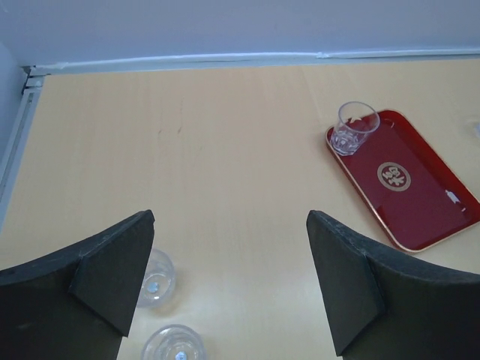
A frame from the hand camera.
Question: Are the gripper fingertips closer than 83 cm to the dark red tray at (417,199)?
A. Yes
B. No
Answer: A

